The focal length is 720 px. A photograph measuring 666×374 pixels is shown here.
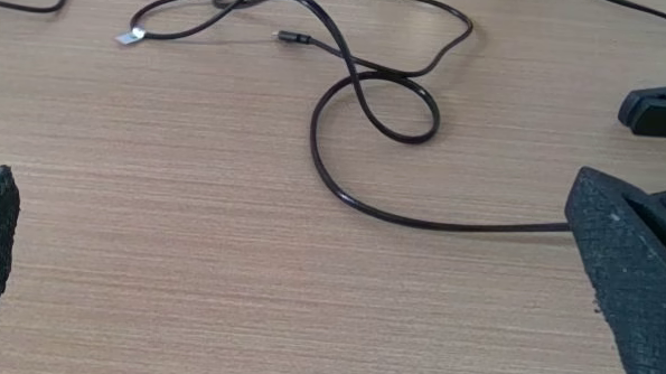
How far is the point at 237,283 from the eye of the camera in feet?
1.018

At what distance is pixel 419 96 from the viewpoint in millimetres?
436

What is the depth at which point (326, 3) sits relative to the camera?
0.511 m

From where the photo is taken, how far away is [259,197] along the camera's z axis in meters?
0.353

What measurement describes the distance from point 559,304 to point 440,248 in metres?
0.056

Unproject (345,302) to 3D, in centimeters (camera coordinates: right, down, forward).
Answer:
(0.4, 5.0, 31.1)

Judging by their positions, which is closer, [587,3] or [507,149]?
[507,149]

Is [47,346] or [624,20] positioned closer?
[47,346]

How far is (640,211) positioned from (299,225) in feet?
0.782

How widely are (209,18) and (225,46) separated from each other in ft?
0.121

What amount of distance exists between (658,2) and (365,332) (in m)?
0.392

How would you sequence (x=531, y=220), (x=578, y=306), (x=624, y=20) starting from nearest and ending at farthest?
(x=578, y=306) < (x=531, y=220) < (x=624, y=20)

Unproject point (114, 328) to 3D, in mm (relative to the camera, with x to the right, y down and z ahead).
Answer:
(-89, 58, 283)

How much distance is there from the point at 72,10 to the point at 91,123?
5.06 inches

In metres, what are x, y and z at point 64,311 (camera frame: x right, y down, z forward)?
(-0.111, 0.052, 0.285)

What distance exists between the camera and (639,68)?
49.1cm

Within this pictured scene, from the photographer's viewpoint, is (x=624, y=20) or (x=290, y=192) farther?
(x=624, y=20)

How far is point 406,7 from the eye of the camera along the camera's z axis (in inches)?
20.35

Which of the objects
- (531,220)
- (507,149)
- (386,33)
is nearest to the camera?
(531,220)

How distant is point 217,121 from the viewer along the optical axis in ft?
1.295

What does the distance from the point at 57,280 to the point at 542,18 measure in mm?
380

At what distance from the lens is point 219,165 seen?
0.367 m

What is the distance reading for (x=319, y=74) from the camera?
0.442m
